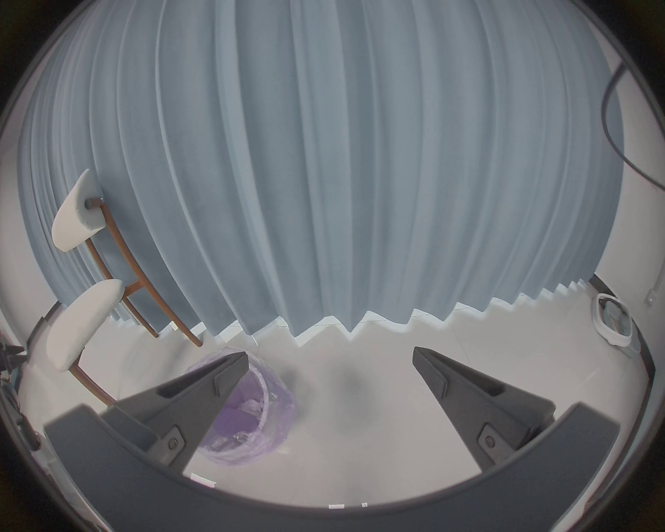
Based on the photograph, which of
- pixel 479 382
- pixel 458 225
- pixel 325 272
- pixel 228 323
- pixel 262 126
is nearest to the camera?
pixel 479 382

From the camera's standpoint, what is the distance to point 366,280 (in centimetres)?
60.5

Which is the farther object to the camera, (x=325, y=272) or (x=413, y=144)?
(x=325, y=272)

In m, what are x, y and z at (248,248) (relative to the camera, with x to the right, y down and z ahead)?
(-0.273, -0.062, 0.551)

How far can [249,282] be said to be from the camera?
1.951 ft

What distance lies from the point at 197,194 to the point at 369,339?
73.9 centimetres

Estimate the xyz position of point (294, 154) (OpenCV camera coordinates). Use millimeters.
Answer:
(-92, -273, 387)

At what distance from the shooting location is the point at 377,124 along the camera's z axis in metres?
0.343

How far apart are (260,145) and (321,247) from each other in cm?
33.1

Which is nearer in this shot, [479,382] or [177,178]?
[479,382]

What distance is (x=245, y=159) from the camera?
0.321 metres

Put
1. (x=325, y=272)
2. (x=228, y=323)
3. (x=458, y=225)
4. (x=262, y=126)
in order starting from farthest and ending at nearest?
(x=228, y=323)
(x=325, y=272)
(x=458, y=225)
(x=262, y=126)

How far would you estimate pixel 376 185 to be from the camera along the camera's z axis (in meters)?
0.435

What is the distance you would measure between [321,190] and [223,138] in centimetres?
30.4

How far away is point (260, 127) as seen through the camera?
0.307 metres

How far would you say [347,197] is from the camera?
39.1cm

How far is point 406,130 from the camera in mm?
332

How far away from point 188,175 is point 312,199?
13.41 inches

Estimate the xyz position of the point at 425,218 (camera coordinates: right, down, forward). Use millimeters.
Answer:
(239, -126, 421)

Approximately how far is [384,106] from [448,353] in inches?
31.22

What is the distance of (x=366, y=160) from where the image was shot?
1.243 feet

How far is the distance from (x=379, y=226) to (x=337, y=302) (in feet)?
1.036
